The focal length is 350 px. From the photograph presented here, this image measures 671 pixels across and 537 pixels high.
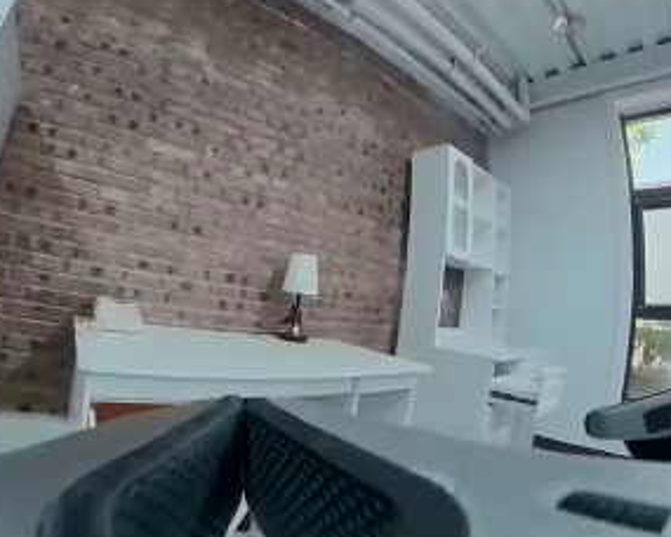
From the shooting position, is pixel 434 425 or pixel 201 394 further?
pixel 434 425

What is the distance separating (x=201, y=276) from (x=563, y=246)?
263.6 cm

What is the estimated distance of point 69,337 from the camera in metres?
1.007

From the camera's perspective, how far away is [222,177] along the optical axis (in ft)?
4.619

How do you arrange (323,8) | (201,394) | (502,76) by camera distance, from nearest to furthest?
(201,394)
(323,8)
(502,76)

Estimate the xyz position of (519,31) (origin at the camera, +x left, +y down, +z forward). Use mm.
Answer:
(-1452, -1664, 2291)

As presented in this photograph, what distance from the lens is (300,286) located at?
151.5 centimetres

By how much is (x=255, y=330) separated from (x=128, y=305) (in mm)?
598

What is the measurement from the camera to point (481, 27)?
89.74 inches

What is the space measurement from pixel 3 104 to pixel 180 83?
29.43 inches

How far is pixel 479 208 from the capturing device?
2.379m

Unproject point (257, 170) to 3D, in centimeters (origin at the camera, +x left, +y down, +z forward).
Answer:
(33.7, -43.9, 152.8)

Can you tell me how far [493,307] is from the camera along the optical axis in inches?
100.26

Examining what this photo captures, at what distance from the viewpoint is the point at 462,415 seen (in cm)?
178.1

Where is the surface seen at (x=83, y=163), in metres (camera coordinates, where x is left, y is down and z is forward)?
(0.877, -0.367, 1.008)

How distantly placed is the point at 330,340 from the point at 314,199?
70.0cm

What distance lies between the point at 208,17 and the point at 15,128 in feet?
3.281

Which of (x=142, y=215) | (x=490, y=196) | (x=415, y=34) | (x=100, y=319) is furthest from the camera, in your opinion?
(x=490, y=196)

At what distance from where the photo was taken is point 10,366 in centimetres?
86.4

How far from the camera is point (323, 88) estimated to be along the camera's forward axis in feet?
5.926

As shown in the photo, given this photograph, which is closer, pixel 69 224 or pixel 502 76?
pixel 69 224

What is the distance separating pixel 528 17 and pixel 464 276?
74.70 inches
